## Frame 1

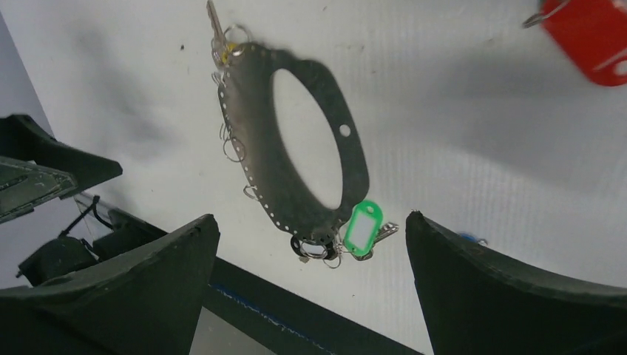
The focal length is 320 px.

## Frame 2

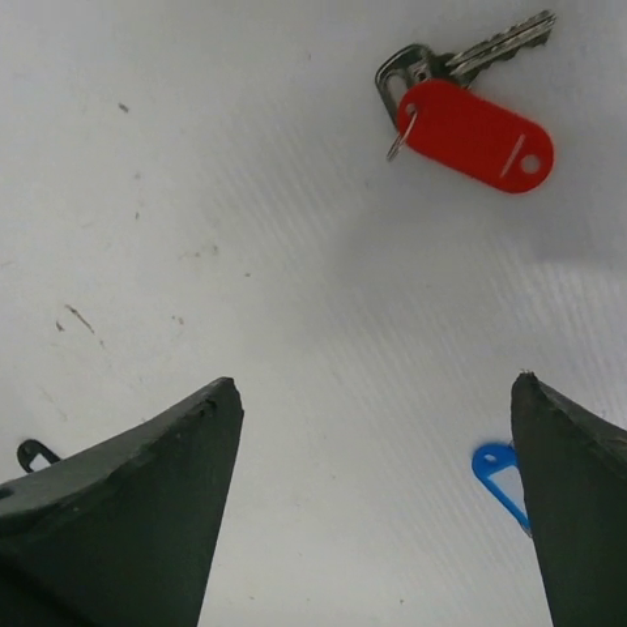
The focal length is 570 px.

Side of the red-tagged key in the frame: right.
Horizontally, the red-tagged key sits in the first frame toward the right.
